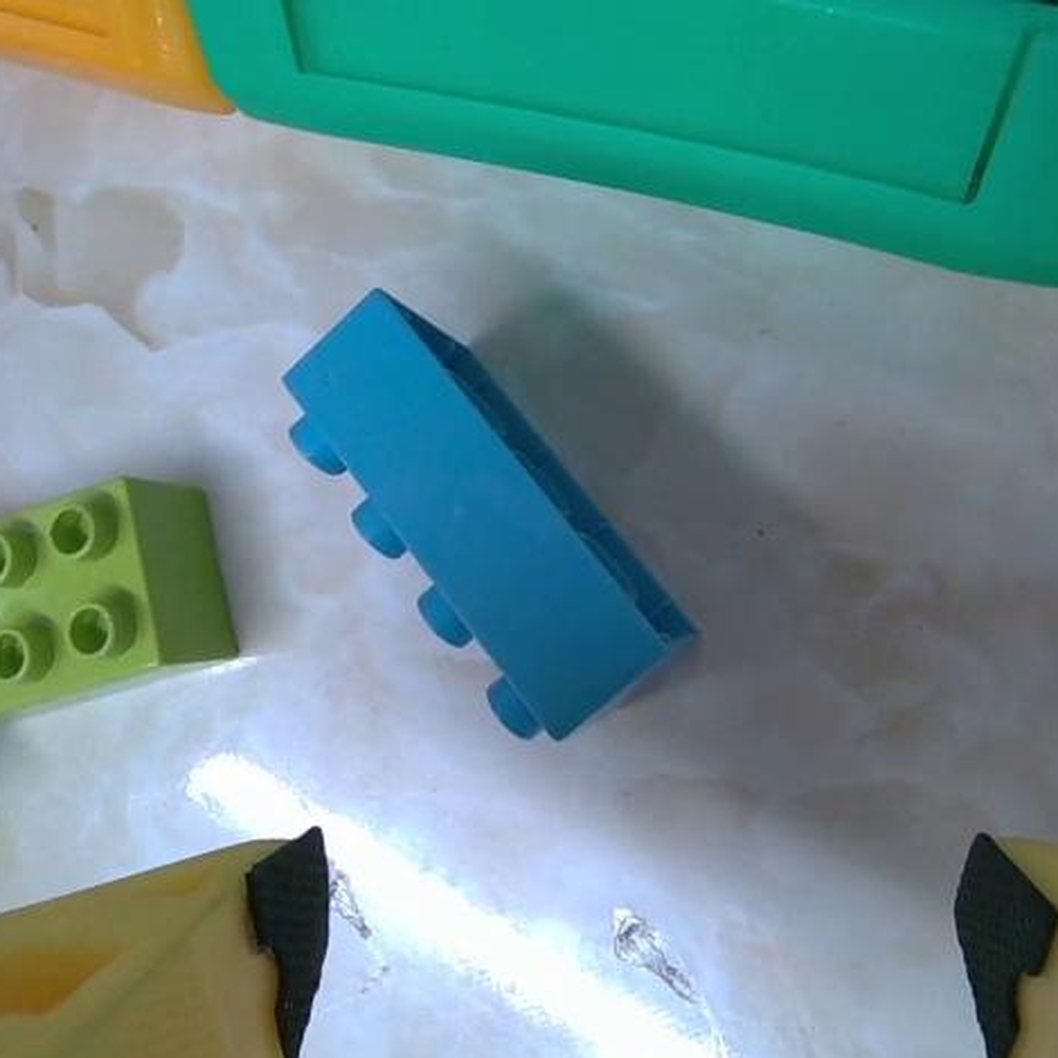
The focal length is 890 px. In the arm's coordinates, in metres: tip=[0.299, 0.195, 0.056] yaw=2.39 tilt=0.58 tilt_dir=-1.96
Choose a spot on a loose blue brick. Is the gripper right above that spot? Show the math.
Loose blue brick: pixel (489, 552)
Going straight down, the gripper lands at: (705, 802)
Gap right in the picture: about -0.023 m
Gap up in the picture: about 0.036 m
Picture right, in the arm's axes = (cos(yaw), sin(yaw)) = (cos(2.39), sin(2.39)) = (-0.731, 0.683)
Picture up, in the arm's axes = (-sin(yaw), cos(yaw)) = (-0.683, -0.731)
Move = gap right * picture right + gap up * picture up = -0.023 * (-0.731, 0.683) + 0.036 * (-0.683, -0.731) = (-0.008, -0.042) m
Target = tip + move = (0.299, 0.195) + (-0.008, -0.042) = (0.291, 0.153) m
Distance to move = sqrt((-0.008)^2 + (-0.042)^2) = 0.043 m
Lined up (within 0.02 m)? 0.043 >= 0.02, so no
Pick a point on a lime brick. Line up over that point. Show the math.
Lime brick: pixel (61, 595)
Going straight down, the gripper lands at: (705, 802)
Gap right in the picture: about -0.101 m
Gap up in the picture: about 0.032 m
Picture right, in the arm's axes = (cos(yaw), sin(yaw)) = (cos(2.39), sin(2.39)) = (-0.731, 0.683)
Picture up, in the arm's axes = (-sin(yaw), cos(yaw)) = (-0.683, -0.731)
Move = gap right * picture right + gap up * picture up = -0.101 * (-0.731, 0.683) + 0.032 * (-0.683, -0.731) = (0.052, -0.092) m
Target = tip + move = (0.299, 0.195) + (0.052, -0.092) = (0.351, 0.103) m
Distance to move = sqrt(0.052^2 + (-0.092)^2) = 0.106 m
Already lined up (within 0.02 m)? 0.106 >= 0.02, so no
